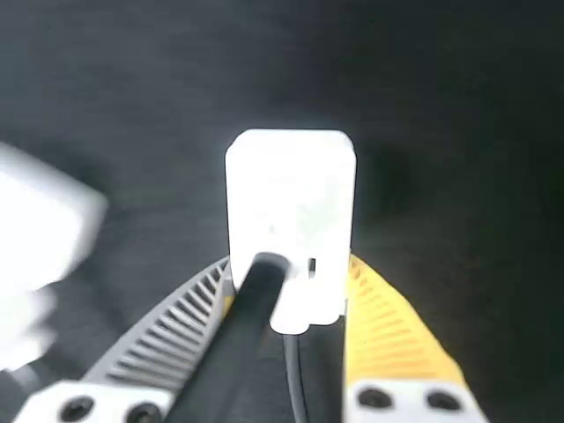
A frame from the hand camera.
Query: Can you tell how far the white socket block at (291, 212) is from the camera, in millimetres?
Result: 104 mm
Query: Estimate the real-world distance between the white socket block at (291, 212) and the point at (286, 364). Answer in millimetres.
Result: 85 mm
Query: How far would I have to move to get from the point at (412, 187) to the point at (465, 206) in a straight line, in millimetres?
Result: 20 mm
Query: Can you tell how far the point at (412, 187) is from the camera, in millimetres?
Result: 135 mm
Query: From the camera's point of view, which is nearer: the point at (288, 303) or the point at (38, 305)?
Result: the point at (288, 303)
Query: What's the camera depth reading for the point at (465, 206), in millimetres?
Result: 137 mm
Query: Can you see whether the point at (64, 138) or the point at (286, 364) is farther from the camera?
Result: the point at (286, 364)
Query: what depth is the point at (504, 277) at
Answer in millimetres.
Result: 146 mm
